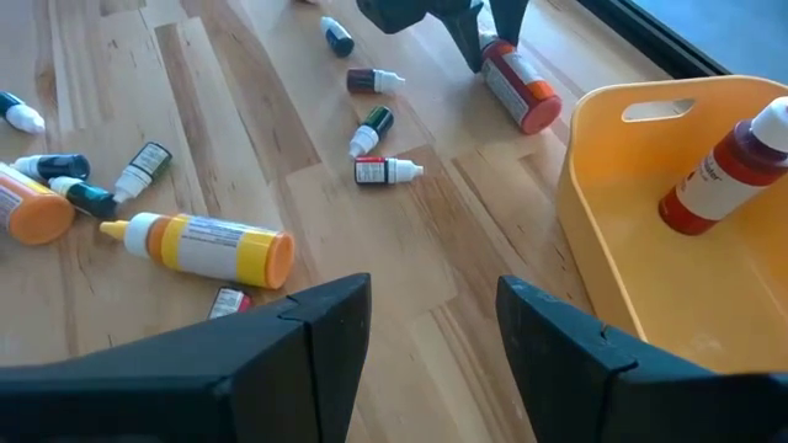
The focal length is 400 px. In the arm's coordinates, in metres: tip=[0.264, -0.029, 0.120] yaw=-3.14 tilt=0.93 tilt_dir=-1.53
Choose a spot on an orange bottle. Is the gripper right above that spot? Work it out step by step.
Orange bottle: at (37, 213)
Spot straight below the gripper: (430, 385)
Error right in the picture ≈ -0.242 m
Error up in the picture ≈ 0.092 m
Picture right, in the arm's axes = (cos(yaw), sin(yaw)) = (cos(-3.14), sin(-3.14)) = (-1.000, -0.002)
Picture up, in the arm's axes = (-sin(yaw), cos(yaw)) = (0.002, -1.000)
Move = error right × picture right + error up × picture up = -0.242 × (-1.000, -0.002) + 0.092 × (0.002, -1.000) = (0.242, -0.092) m
Target = tip + move = (0.264, -0.029) + (0.242, -0.092) = (0.506, -0.121) m
Length of the move = √(0.242² + (-0.092)²) = 0.259 m
Lined up (within 0.02 m)? 0.259 ≥ 0.02, so no
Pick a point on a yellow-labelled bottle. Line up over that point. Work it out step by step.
Yellow-labelled bottle: at (214, 247)
Spot straight below the gripper: (430, 385)
Error right in the picture ≈ -0.123 m
Error up in the picture ≈ 0.067 m
Picture right, in the arm's axes = (cos(yaw), sin(yaw)) = (cos(-3.14), sin(-3.14)) = (-1.000, -0.002)
Picture up, in the arm's axes = (-sin(yaw), cos(yaw)) = (0.002, -1.000)
Move = error right × picture right + error up × picture up = -0.123 × (-1.000, -0.002) + 0.067 × (0.002, -1.000) = (0.123, -0.067) m
Target = tip + move = (0.264, -0.029) + (0.123, -0.067) = (0.387, -0.096) m
Length of the move = √(0.123² + (-0.067)²) = 0.140 m
Lined up to begin with (within 0.02 m)? 0.140 ≥ 0.02, so no
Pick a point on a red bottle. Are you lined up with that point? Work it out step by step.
Red bottle: at (745, 164)
Spot straight below the gripper: (430, 385)
Error right in the picture ≈ 0.176 m
Error up in the picture ≈ 0.103 m
Picture right, in the arm's axes = (cos(yaw), sin(yaw)) = (cos(-3.14), sin(-3.14)) = (-1.000, -0.002)
Picture up, in the arm's axes = (-sin(yaw), cos(yaw)) = (0.002, -1.000)
Move = error right × picture right + error up × picture up = 0.176 × (-1.000, -0.002) + 0.103 × (0.002, -1.000) = (-0.176, -0.103) m
Target = tip + move = (0.264, -0.029) + (-0.176, -0.103) = (0.088, -0.132) m
Length of the move = √((-0.176)² + (-0.103)²) = 0.204 m
Lined up (within 0.02 m)? 0.204 ≥ 0.02, so no
